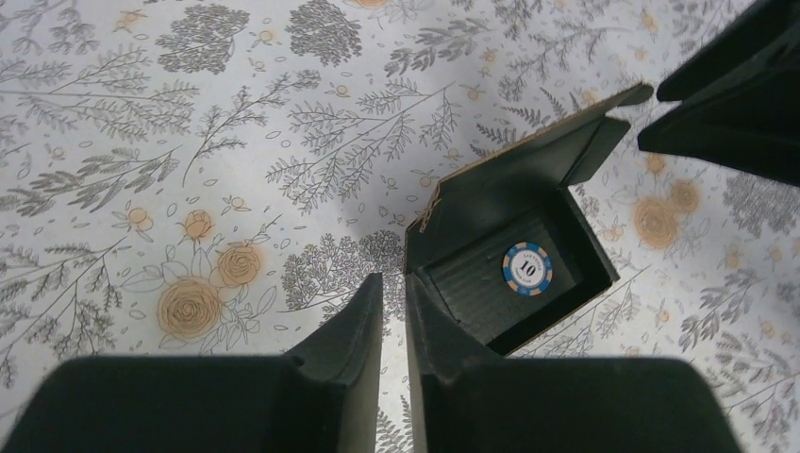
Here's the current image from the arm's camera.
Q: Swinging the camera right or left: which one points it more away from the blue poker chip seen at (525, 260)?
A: Left
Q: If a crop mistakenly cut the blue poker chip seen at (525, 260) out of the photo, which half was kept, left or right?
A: Left
